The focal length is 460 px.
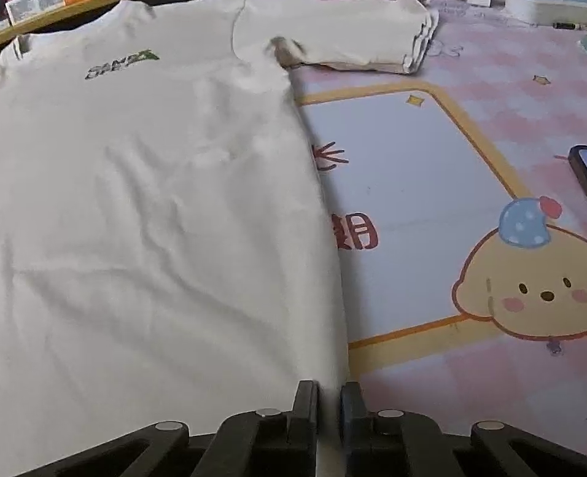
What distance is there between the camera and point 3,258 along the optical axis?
9.41 inches

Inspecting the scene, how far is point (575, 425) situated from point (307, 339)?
0.115m

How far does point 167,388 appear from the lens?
0.173 m

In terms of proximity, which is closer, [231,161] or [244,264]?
[244,264]

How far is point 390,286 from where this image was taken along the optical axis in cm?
19.9

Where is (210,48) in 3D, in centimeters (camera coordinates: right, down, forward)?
(-7.9, -17.9, 40.1)

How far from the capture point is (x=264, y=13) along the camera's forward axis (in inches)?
17.90

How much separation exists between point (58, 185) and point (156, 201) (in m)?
0.086

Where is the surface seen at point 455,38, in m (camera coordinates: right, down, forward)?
(0.147, -0.192, 0.383)

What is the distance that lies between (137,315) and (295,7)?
1.279 feet

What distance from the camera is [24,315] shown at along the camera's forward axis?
207 millimetres

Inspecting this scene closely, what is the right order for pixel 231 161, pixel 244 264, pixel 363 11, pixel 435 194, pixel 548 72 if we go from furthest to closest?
1. pixel 363 11
2. pixel 548 72
3. pixel 231 161
4. pixel 435 194
5. pixel 244 264

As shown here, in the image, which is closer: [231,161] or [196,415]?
[196,415]

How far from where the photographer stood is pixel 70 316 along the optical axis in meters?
0.203

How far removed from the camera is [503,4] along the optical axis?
45.2 cm

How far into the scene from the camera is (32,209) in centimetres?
26.6

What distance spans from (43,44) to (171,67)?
0.272 meters

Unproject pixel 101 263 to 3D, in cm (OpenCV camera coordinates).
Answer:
(-10.1, 1.1, 22.5)

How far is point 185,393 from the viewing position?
0.171 metres

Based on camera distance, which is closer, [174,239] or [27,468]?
[27,468]

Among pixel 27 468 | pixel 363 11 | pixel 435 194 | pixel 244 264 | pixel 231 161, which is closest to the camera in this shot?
pixel 27 468

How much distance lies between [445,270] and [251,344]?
3.70 inches

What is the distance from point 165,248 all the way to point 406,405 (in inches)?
5.44
